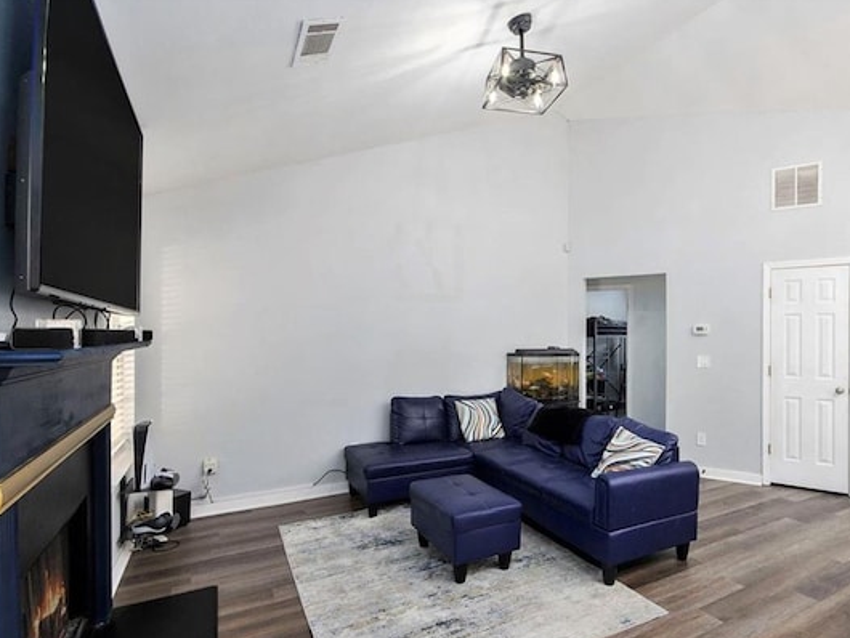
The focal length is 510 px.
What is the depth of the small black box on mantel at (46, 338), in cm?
112.8
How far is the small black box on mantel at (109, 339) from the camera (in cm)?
162.2
